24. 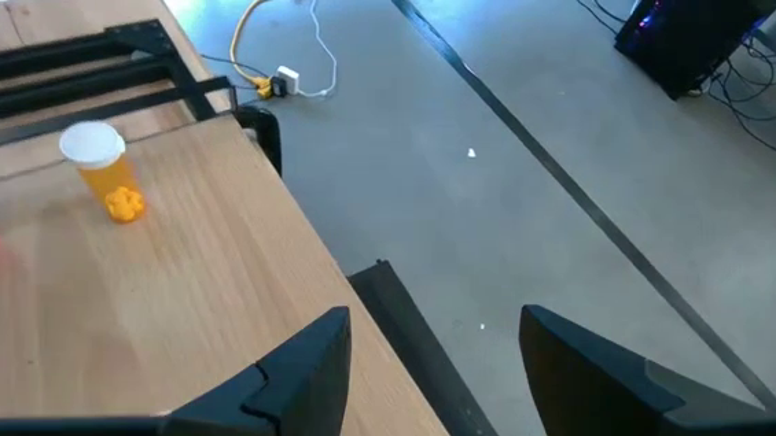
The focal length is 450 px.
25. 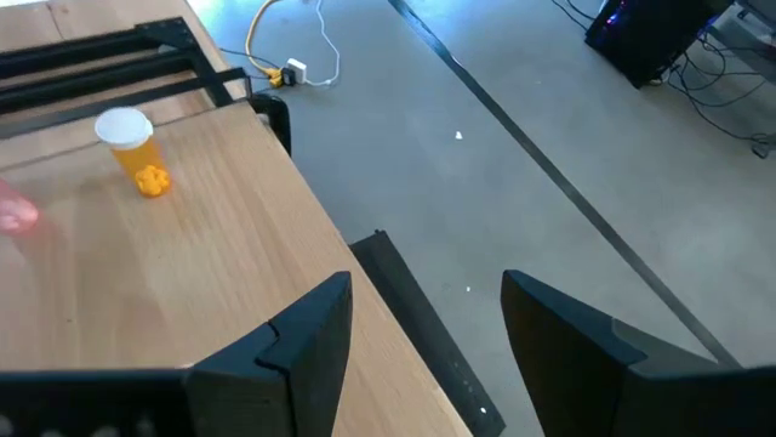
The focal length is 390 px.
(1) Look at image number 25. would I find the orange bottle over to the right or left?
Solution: Left
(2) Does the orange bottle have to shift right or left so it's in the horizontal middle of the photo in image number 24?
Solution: Right
